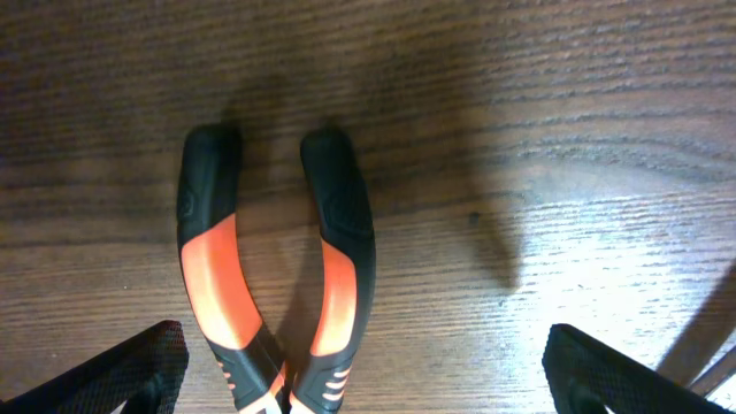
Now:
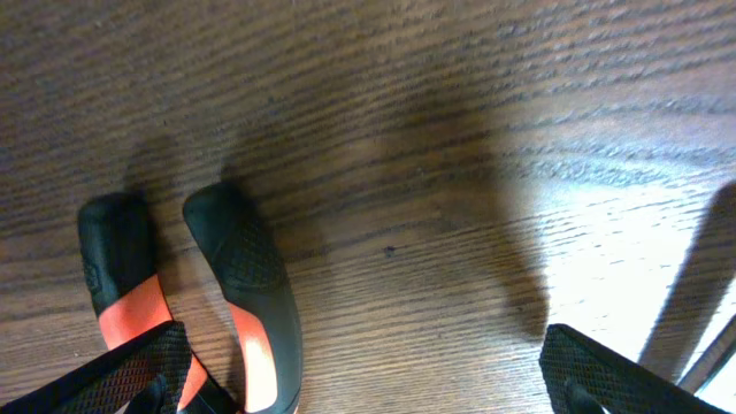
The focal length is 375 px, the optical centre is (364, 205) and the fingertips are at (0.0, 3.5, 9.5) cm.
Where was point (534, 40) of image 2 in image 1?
[656, 36]
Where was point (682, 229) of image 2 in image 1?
out of view
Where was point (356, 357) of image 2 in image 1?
[415, 317]
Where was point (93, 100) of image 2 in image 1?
[211, 29]
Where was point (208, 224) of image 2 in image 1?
[323, 166]
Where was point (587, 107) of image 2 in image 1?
[687, 105]
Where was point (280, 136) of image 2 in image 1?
[395, 92]
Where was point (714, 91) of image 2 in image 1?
out of view
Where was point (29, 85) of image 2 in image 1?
[146, 4]
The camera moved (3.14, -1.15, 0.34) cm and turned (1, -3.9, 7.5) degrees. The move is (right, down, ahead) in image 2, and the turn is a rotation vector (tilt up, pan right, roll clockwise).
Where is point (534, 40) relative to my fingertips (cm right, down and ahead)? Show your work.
In image 1: (656, 36)
Lens distortion: small
Corrected for the turn = (656, 36) rotated by (-1, 3.9, -7.5) degrees = (670, -5)
Shift in x = 670 − 534 = 136 px
Pixels from centre = 670 − 364 = 306 px
Depth = (focal length × move right − pixels from centre × move ahead) ÷ shift = (375 × 3.14 − 306 × 0.34) ÷ 136 = (1177.5 − 104.04) ÷ 136 = 1073.46 ÷ 136 = 7.9 cm
Right of the camera = (x − centre x) × depth ÷ focal length = (534 − 364) × 7.9 ÷ 375 = 3.6 cm
Down from the camera = (y − centre y) × depth ÷ focal length = (40 − 205) × 7.9 ÷ 375 = -3.5 cm
Offset = (right, down, depth) − fingertips = (3.6, -3.5, 7.9) − (0.0, 3.5, 9.5) = (3.6, -7.0, -1.6) cm
Between the fingers? no
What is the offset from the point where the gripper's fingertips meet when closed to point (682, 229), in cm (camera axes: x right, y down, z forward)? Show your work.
In image 1: out of view, so can't triangulate
Depth by eye ≈ 8.7 cm
Right of the camera = (x − centre x) × depth ÷ focal length = (682 − 364) × 8.7 ÷ 375 = 7.4 cm
Down from the camera = (y − centre y) × depth ÷ focal length = (229 − 205) × 8.7 ÷ 375 = 0.6 cm
Offset = (right, down, depth) − fingertips = (7.4, 0.6, 8.7) − (0.0, 3.5, 9.5) = (7.4, -2.9, -0.8) cm
Between the fingers? no
